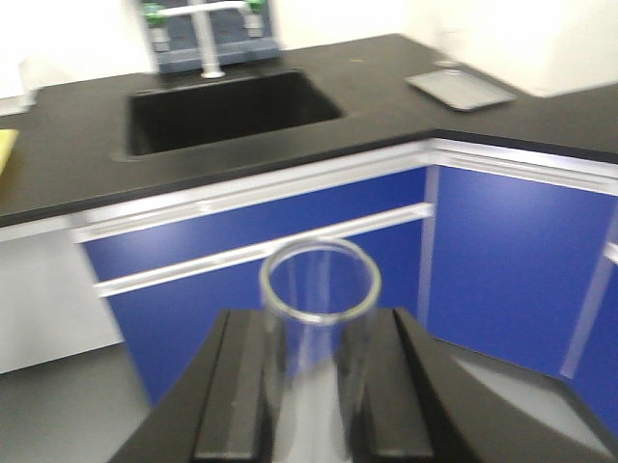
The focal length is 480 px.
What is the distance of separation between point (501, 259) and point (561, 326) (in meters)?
0.24

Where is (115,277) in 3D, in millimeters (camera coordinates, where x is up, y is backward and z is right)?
(-127, -980, -397)

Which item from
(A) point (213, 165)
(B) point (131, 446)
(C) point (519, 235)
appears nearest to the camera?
(B) point (131, 446)

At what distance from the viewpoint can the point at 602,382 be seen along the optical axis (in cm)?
117.2

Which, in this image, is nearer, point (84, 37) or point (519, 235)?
point (519, 235)

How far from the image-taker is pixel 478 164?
105.5 centimetres

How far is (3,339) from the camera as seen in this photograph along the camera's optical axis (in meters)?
1.30

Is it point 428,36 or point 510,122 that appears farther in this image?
point 428,36

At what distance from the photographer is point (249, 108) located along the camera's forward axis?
56.26 inches

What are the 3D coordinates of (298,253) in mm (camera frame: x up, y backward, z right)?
(-8, -101, -2)

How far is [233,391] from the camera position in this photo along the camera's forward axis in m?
0.09

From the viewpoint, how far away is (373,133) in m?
1.02

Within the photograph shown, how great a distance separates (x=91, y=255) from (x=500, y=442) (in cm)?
98.0

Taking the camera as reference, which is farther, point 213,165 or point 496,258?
point 496,258

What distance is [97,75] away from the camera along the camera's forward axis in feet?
4.78

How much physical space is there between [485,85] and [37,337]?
1.36 metres

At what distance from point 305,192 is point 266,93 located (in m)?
0.51

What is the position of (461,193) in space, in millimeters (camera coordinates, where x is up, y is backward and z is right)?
(51, -1114, 352)

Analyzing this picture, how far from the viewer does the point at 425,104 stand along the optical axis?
1136 mm

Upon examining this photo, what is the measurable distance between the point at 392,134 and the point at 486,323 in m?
0.63

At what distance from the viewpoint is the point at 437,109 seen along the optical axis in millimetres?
1105

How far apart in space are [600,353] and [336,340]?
130.1 centimetres

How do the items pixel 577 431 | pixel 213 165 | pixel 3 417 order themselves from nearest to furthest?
pixel 213 165 → pixel 577 431 → pixel 3 417
